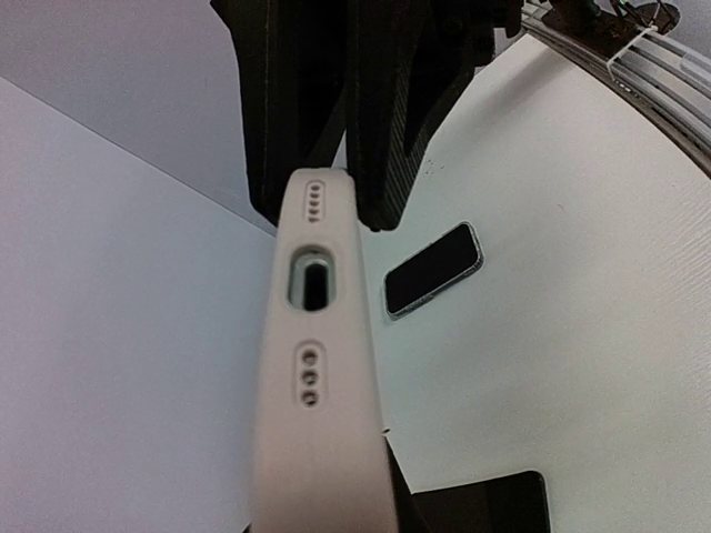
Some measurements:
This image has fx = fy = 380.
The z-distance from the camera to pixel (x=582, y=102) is 15.4 inches.
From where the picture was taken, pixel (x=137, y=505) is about 15.8 inches away.
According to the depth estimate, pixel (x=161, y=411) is 20.4 inches from the camera.
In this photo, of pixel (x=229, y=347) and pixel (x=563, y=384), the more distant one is pixel (x=229, y=347).
